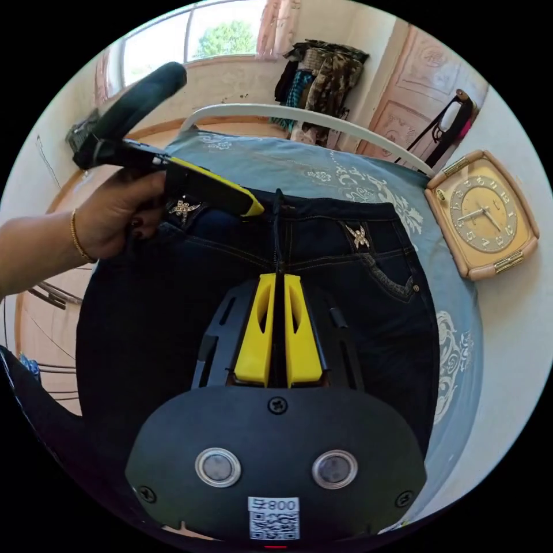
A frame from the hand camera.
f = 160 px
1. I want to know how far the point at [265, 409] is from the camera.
4.3 centimetres
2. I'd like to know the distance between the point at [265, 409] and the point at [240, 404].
0.9 centimetres
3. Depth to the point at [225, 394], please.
4.6 centimetres
